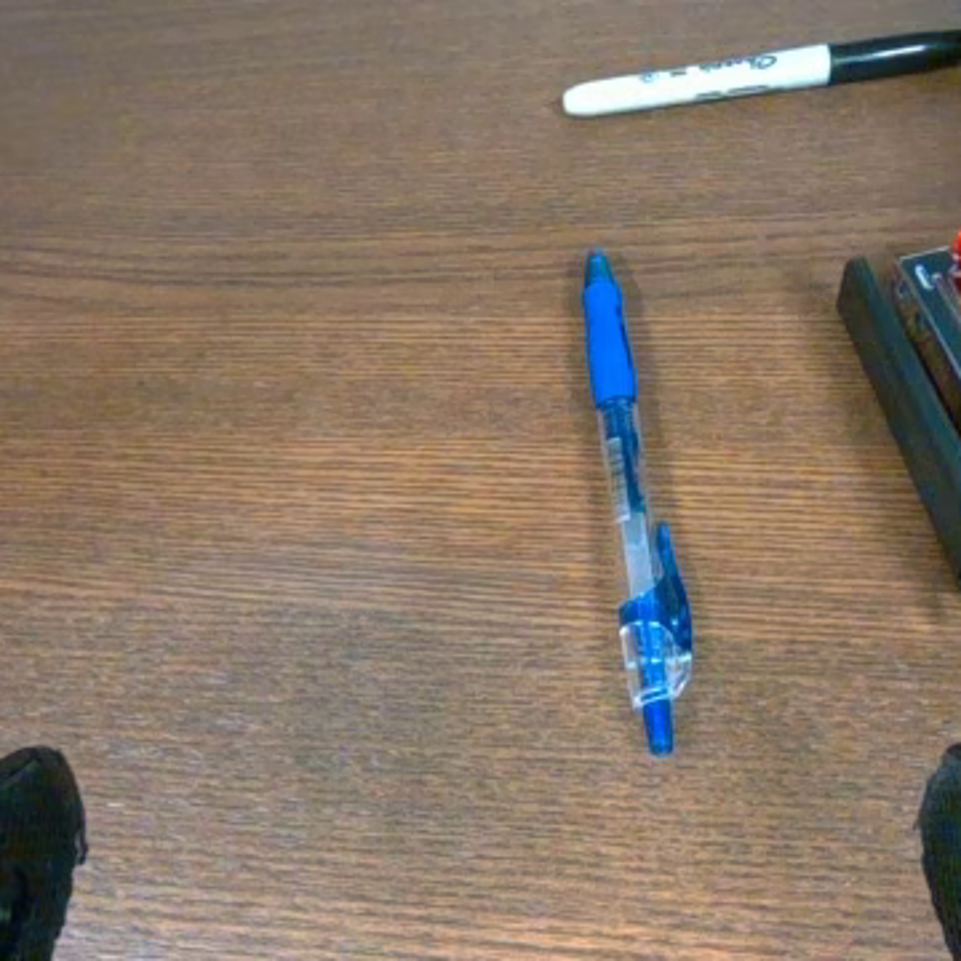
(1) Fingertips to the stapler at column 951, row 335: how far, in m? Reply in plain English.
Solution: Measured from the fingertips, the stapler at column 951, row 335 is 0.172 m away.
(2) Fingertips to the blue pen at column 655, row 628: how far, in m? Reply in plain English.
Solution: Measured from the fingertips, the blue pen at column 655, row 628 is 0.103 m away.
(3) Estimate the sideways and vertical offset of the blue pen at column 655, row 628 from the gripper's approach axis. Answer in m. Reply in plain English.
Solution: The in-plane displacement from the gripper axis to the blue pen at column 655, row 628 amounts to 0.032 m to the right and 0.042 m down.
